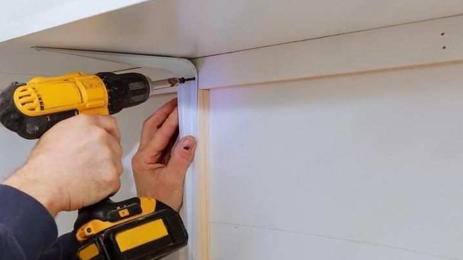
Distance between the drill motor housing near 67,98 and the cordless drill near 104,218 please
Answer in a sentence. Between the drill motor housing near 67,98 and the cordless drill near 104,218, the distance is 13.6 centimeters.
For this image, is the cordless drill near 104,218 less than 34 centimeters away from the camera? No.
Quick one: depth of pixel 230,205? Answer in a sentence. Looking through the camera, pixel 230,205 is about 89.3 centimeters away.
How far is the black battery housing near 134,255 from where the picture was taken? Answer in a sentence. The photo places the black battery housing near 134,255 at a depth of 80.2 centimeters.
